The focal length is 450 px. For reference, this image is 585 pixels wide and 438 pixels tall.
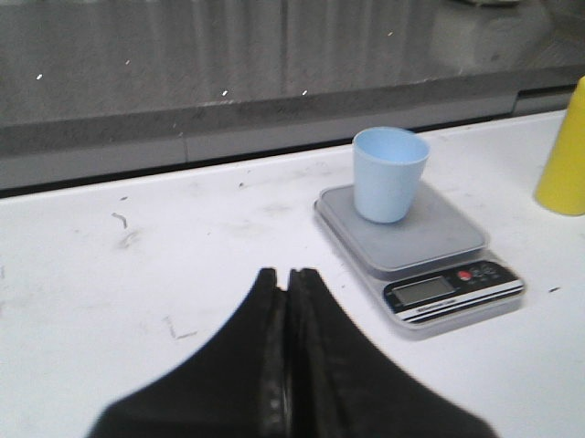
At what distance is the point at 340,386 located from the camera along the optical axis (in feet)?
0.22

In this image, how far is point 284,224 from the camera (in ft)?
1.74

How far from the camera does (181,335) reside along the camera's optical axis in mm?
393

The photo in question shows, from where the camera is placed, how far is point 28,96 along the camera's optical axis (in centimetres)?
57.1

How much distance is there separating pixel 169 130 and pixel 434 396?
0.56 meters

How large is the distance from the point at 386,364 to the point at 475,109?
78.8 centimetres

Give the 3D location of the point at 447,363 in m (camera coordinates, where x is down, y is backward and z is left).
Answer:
(0.139, -0.379, -0.129)

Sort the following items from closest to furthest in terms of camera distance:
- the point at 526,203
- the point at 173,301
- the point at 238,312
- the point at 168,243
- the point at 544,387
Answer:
the point at 238,312 < the point at 544,387 < the point at 173,301 < the point at 168,243 < the point at 526,203

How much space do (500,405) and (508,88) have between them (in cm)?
58.2

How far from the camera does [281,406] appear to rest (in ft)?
0.21

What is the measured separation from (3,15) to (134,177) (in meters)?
0.57

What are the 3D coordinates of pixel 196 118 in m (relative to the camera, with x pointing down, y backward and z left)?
(-0.105, -0.584, 0.125)

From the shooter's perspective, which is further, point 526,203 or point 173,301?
point 526,203

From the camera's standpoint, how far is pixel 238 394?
0.203 feet

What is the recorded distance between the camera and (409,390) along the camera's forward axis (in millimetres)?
67

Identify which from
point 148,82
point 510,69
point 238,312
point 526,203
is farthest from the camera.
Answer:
point 510,69

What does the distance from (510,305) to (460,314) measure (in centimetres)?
7.0

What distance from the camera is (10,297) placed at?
0.42m

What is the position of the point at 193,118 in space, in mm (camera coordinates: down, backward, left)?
(-104, -582, 129)

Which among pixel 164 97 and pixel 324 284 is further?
pixel 164 97

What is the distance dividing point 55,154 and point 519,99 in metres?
0.75

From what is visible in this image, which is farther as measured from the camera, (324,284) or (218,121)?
(218,121)

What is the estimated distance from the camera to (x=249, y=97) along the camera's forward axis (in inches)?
23.79
